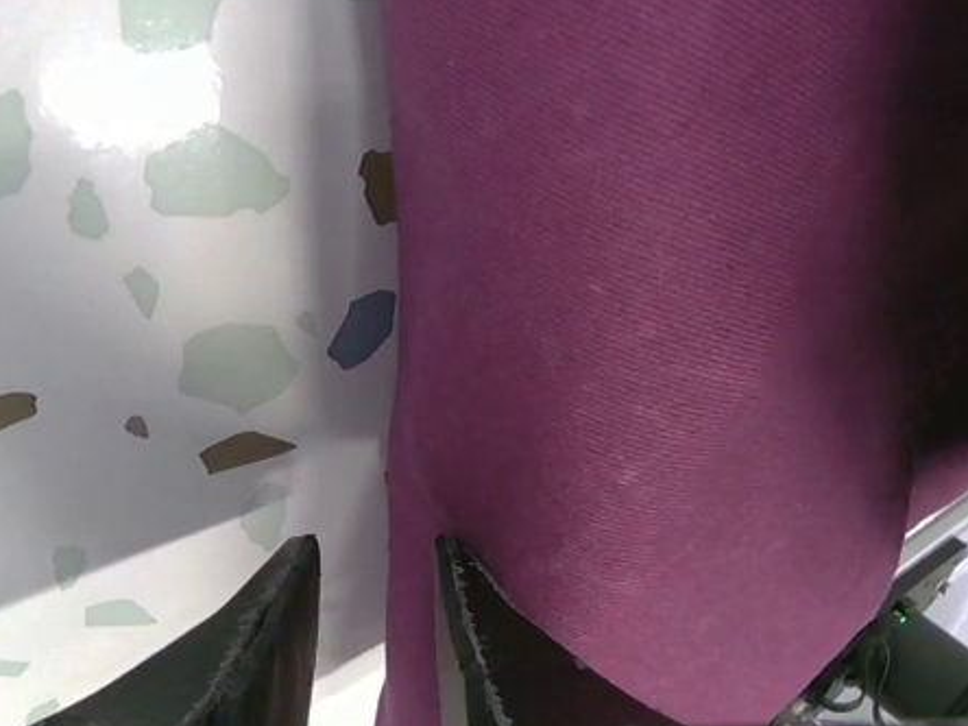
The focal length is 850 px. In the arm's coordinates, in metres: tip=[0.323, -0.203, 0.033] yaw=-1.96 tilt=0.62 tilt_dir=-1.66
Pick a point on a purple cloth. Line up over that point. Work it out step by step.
Purple cloth: pixel (748, 142)
Spot straight below the gripper: (315, 472)
Offset right in the image ≈ 0.045 m
Offset up in the image ≈ 0.069 m
Image right, in the arm's axes = (cos(yaw), sin(yaw)) = (cos(-1.96), sin(-1.96)) = (-0.379, -0.925)
Image up, in the arm's axes = (-sin(yaw), cos(yaw)) = (0.925, -0.379)
Move = offset right · image right + offset up · image up = 0.045 · (-0.379, -0.925) + 0.069 · (0.925, -0.379) = (0.047, -0.068) m
Target = tip + move = (0.323, -0.203) + (0.047, -0.068) = (0.370, -0.271) m
Length of the move = √(0.047² + (-0.068)²) = 0.083 m
Lined up to begin with (within 0.02 m)? 0.083 ≥ 0.02, so no
